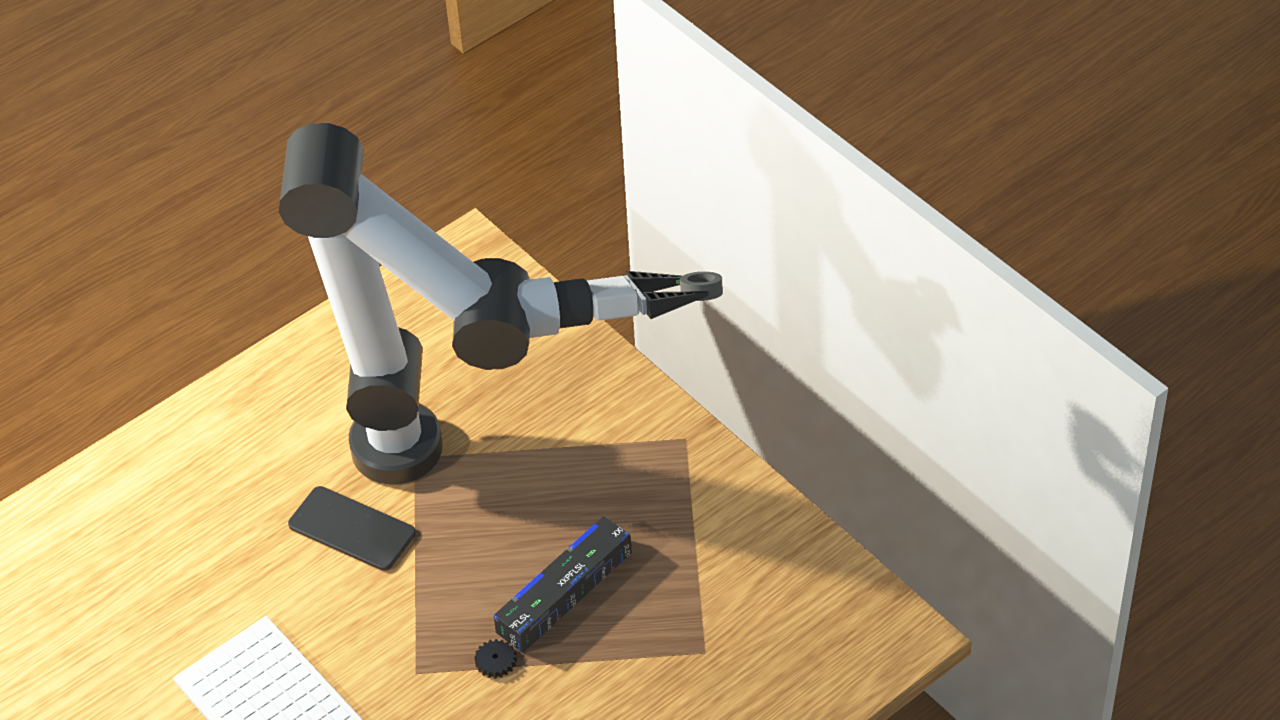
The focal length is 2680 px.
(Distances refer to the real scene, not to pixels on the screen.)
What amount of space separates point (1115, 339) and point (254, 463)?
5.226ft

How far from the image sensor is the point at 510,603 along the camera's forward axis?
3.081 metres

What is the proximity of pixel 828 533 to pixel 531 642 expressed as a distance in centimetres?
37.9

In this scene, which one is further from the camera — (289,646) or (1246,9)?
(1246,9)

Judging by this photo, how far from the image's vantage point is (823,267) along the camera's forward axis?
3434 millimetres

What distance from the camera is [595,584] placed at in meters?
3.134

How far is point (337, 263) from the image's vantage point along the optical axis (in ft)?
9.770

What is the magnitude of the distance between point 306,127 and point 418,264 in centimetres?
19.2

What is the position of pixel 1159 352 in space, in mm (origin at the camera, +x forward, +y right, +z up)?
(4258, 824, 12)

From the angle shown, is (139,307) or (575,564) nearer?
(575,564)

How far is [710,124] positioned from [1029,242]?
1.104m

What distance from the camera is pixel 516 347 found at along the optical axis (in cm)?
297.2

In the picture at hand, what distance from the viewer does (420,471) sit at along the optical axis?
127.57 inches

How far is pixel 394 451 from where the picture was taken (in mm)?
3232

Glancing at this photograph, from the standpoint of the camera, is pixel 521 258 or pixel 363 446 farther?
pixel 521 258

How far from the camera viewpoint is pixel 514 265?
3.000m

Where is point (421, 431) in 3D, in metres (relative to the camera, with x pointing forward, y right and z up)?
(3.255, -0.265, -0.087)
